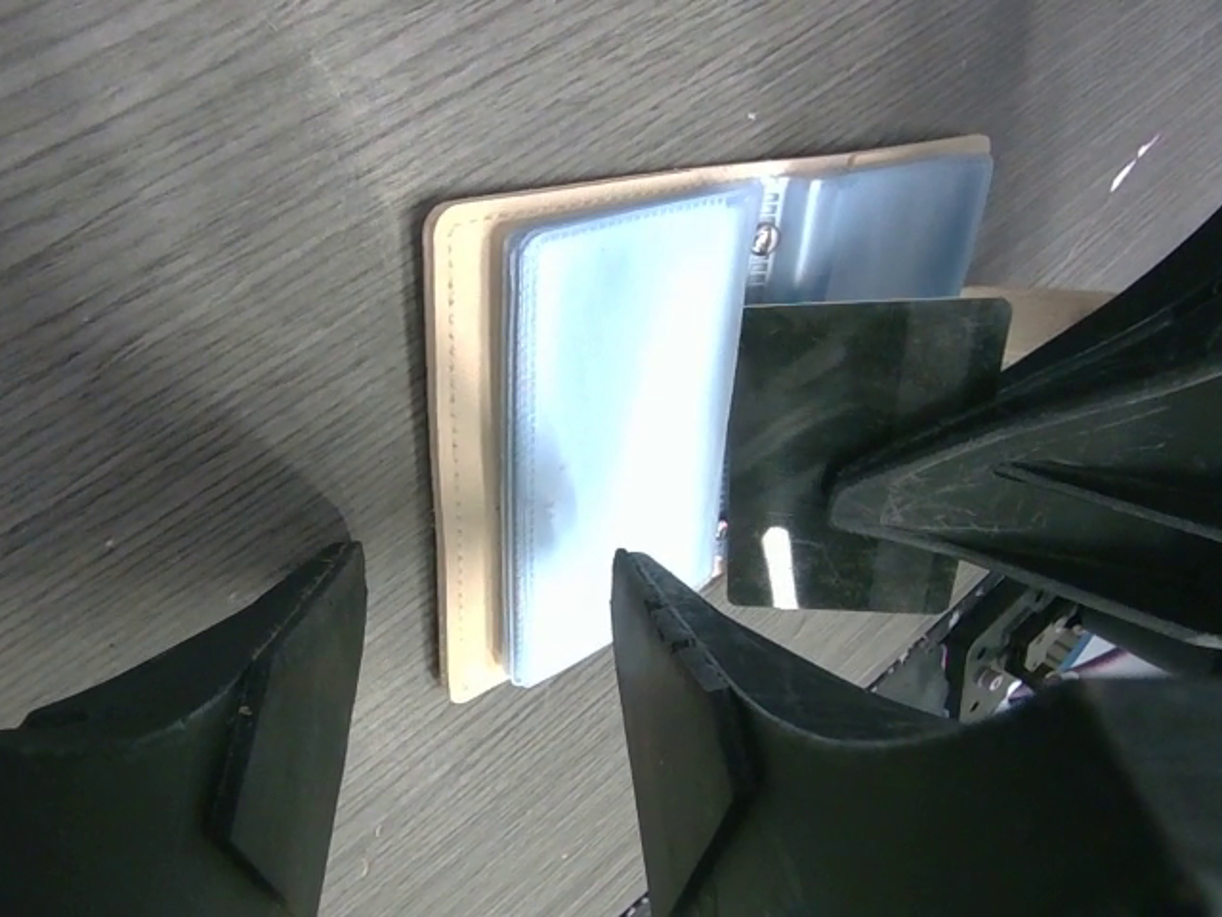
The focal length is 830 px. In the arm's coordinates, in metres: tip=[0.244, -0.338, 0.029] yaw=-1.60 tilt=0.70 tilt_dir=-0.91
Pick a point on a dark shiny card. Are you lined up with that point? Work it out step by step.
Dark shiny card: at (854, 371)
Where the gripper would land, going straight down: (450, 536)
Offset right in the picture ≈ 0.090 m
Offset up in the picture ≈ 0.022 m
Picture right, in the arm's axes = (cos(yaw), sin(yaw)) = (cos(-1.60), sin(-1.60)) = (-0.029, -1.000)
Picture up, in the arm's axes = (-sin(yaw), cos(yaw)) = (1.000, -0.029)
Move = offset right × picture right + offset up × picture up = 0.090 × (-0.029, -1.000) + 0.022 × (1.000, -0.029) = (0.019, -0.091) m
New position = tip + move = (0.244, -0.338) + (0.019, -0.091) = (0.263, -0.429) m
Length of the move = √(0.019² + (-0.091)²) = 0.093 m
Lined up (within 0.02 m)? 0.093 ≥ 0.02, so no
